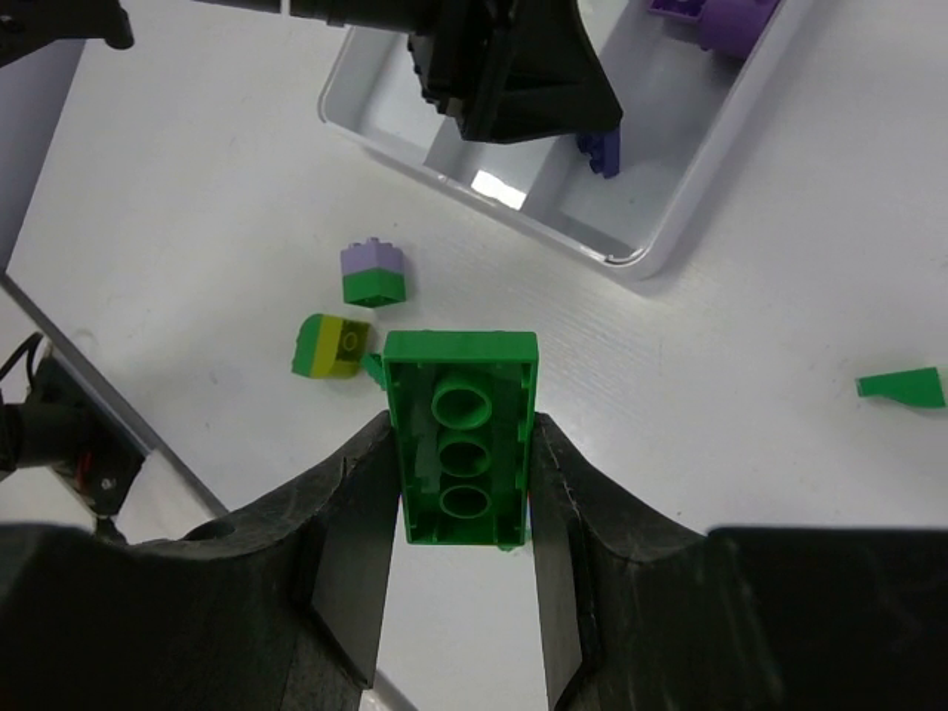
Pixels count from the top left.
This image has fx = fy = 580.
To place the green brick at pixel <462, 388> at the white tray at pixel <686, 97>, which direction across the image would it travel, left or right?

Right

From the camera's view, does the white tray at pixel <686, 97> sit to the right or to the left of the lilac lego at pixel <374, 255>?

Right

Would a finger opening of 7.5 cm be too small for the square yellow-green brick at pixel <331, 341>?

No

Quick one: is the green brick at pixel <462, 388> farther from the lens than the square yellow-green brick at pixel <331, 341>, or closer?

Closer

